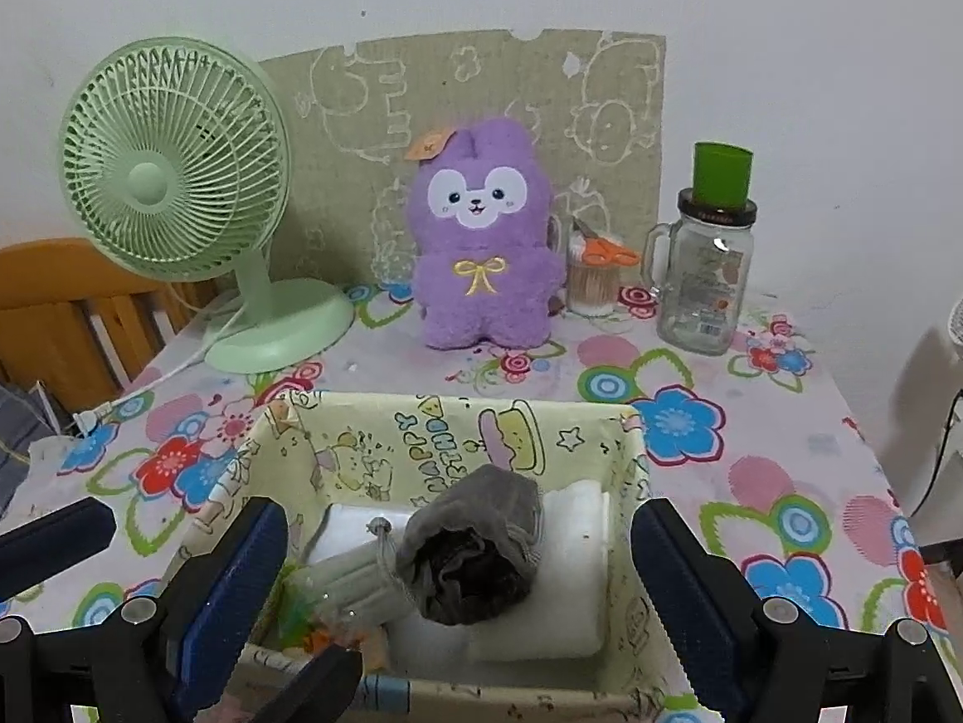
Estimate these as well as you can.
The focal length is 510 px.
| required jaw opening for the purple plush (cm) | 11.9 |
| the fabric bin at (x=317, y=450) distance from lens (cm) | 28.9 |
| the purple plush/the grey pouch farther from lens | purple plush |
